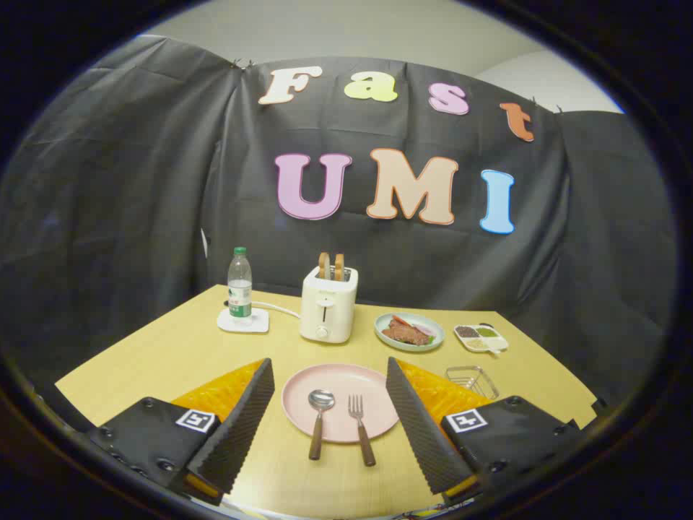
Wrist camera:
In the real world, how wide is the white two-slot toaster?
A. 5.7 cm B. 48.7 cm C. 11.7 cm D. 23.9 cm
C
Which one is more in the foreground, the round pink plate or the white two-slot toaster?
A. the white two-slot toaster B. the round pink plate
B
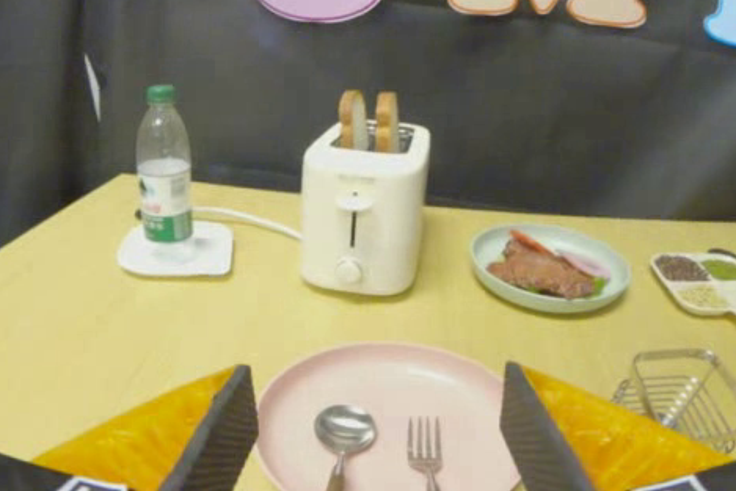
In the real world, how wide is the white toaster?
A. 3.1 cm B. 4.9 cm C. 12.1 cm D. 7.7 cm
C
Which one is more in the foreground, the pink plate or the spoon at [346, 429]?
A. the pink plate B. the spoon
B
